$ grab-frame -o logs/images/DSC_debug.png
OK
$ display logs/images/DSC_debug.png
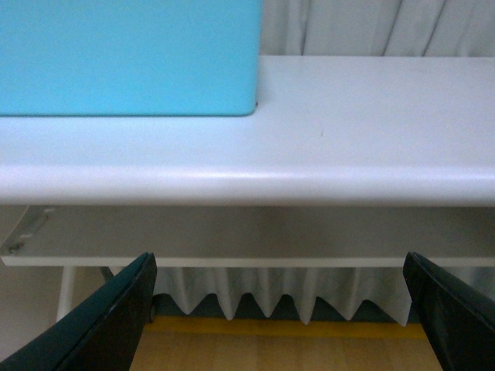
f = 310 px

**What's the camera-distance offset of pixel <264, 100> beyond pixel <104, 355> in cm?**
25.8 centimeters

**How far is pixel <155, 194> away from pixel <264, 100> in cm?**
17.4 centimeters

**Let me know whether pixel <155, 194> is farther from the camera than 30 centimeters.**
no

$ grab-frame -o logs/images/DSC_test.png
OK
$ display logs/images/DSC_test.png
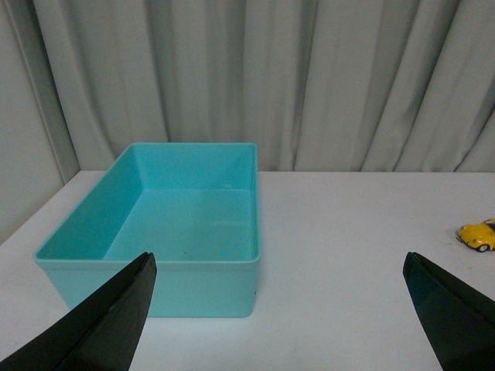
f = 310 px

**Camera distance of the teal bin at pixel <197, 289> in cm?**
33.1 centimeters

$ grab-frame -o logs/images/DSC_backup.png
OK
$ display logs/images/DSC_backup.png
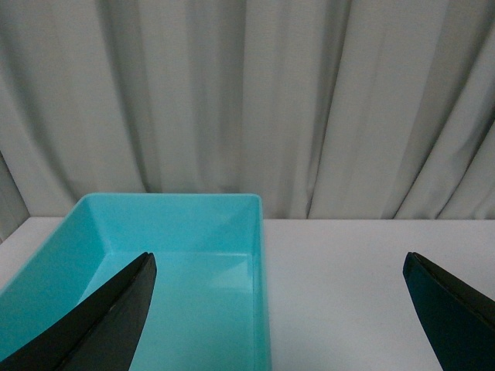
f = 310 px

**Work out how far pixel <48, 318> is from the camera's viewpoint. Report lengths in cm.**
32.9 centimeters

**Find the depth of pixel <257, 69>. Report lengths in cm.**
40.2 centimeters

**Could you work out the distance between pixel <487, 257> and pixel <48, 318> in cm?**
60.9 centimeters

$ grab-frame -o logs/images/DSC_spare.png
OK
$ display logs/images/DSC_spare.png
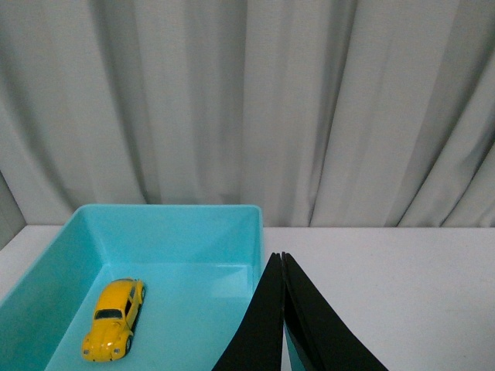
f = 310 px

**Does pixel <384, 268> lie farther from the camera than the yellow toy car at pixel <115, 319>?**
yes

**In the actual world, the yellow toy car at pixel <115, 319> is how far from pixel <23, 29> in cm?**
35.6 centimeters

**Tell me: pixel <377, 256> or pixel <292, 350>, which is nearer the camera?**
pixel <292, 350>

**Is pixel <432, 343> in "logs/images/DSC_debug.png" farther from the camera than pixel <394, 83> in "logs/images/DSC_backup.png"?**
no

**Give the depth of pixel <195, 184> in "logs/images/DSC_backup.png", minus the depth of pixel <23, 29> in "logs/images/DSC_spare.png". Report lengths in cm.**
12.4 centimeters

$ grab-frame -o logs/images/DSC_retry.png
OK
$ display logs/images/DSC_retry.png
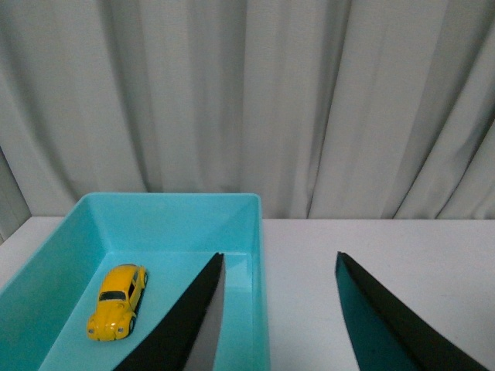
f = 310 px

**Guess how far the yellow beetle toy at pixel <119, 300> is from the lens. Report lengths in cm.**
35.1 centimeters

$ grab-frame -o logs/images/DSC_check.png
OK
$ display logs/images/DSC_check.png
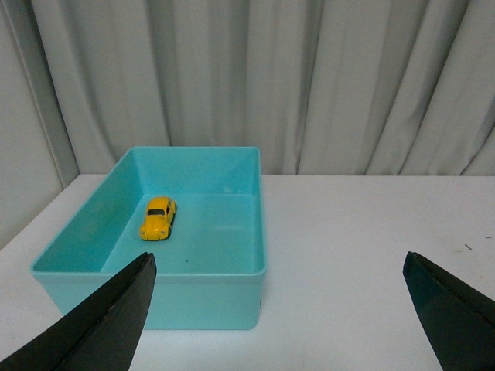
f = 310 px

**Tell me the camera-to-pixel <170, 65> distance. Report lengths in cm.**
55.1 centimeters

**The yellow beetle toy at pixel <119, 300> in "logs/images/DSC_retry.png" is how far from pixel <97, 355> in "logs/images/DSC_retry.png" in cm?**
5.7 centimeters

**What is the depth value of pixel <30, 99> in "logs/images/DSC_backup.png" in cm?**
42.9 centimeters

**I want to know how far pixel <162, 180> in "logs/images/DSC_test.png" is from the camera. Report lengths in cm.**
60.4 centimeters

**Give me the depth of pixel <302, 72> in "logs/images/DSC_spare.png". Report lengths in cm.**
38.6 centimeters

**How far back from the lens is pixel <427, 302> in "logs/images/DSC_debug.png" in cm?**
8.7 centimeters

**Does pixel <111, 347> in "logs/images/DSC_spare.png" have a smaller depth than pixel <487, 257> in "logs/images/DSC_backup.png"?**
yes

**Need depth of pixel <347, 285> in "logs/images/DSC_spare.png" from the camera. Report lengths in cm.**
43.8 centimeters

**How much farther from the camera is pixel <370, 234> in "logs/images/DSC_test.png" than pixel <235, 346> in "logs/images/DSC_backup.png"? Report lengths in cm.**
18.4 centimeters

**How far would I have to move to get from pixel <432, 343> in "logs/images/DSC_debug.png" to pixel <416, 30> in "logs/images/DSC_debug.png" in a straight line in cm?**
61.1 centimeters

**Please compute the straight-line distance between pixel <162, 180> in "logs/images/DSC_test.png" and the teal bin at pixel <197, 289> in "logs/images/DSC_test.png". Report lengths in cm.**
32.1 centimeters

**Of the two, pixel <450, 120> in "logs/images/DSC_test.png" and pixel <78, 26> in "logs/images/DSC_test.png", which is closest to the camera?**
pixel <78, 26> in "logs/images/DSC_test.png"

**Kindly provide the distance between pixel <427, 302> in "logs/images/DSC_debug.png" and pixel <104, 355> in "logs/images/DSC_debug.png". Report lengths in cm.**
8.7 centimeters

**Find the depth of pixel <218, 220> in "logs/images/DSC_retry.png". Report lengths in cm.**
44.1 centimeters

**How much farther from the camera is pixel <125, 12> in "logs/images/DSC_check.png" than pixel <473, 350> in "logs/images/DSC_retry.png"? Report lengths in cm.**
14.5 centimeters

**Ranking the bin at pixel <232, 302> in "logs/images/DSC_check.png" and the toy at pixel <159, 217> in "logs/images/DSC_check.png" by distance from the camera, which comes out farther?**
the toy

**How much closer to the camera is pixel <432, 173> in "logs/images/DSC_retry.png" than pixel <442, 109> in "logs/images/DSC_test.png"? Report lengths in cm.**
9.9 centimeters

